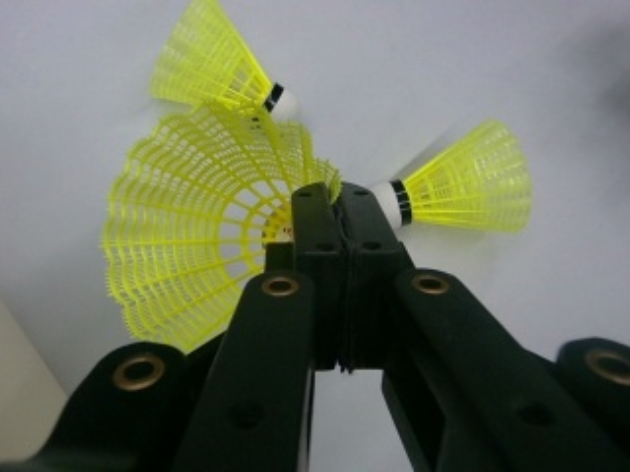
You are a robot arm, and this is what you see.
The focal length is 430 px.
range to the held shuttlecock seen at (186,240): 0.162m.
depth at the surface at (408,278): 0.083m.
proximity winner the surface at (595,156) vs the surface at (426,187): The surface at (426,187).
depth of the surface at (471,353): 0.062m.
the held shuttlecock seen at (186,240)–the surface at (426,187) distance: 0.133m.
the surface at (469,195) camera distance: 0.225m.
the surface at (75,142) distance from viewpoint: 0.235m.
depth reading for the surface at (335,268): 0.088m.
